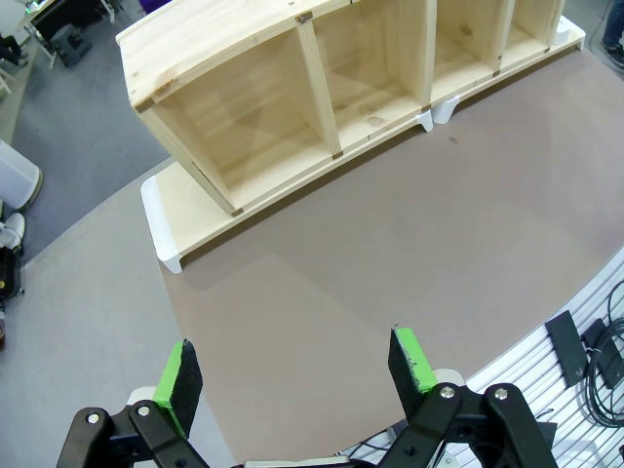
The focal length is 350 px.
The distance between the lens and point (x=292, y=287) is 57 cm.
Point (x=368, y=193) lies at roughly 60 cm from the camera.
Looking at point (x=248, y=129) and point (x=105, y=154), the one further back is point (x=105, y=154).
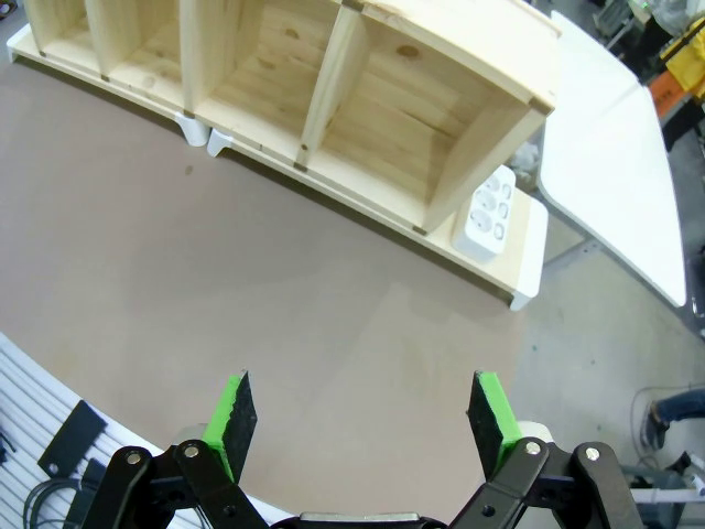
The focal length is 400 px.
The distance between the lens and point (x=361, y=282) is 57 cm.
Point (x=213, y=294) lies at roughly 50 cm from the camera.
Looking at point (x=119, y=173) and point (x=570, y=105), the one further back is point (x=570, y=105).
